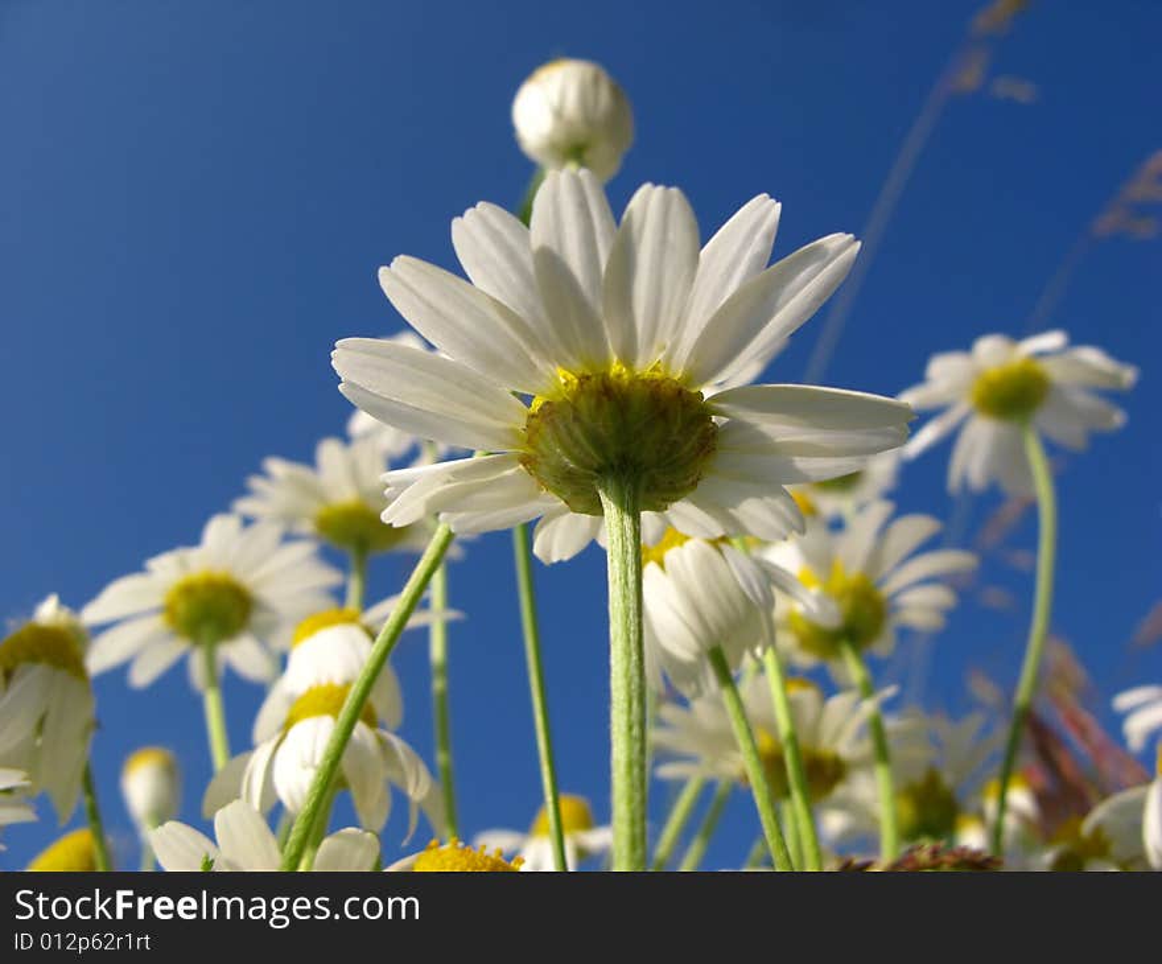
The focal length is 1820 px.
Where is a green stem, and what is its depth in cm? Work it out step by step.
Position in the image: (1035, 625)
Edge pixels: (1000, 851), (1035, 431)
Size in pixels = √((1035 - 1000)² + (851 - 431)²) = 421 px
True size ≈ 4.6 cm
Depth = focal length · true size / size in pixels = 1820 · 4.6 / 421 = 19.9 cm
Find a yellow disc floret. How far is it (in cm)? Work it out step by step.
Position in the image: (618, 436)
Edge pixels: (526, 439), (716, 433)
Size in pixels = √((716 - 526)² + (439 - 433)²) = 190 px
True size ≈ 1.2 cm
Depth = focal length · true size / size in pixels = 1820 · 1.2 / 190 = 11.5 cm
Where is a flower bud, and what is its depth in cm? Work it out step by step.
Position in the image: (573, 118)
Edge pixels: (520, 86), (627, 149)
Size in pixels = √((627 - 520)² + (149 - 86)²) = 124 px
True size ≈ 1.1 cm
Depth = focal length · true size / size in pixels = 1820 · 1.1 / 124 = 16.1 cm
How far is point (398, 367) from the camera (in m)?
0.111
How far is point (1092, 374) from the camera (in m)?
0.250
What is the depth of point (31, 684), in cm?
14.4
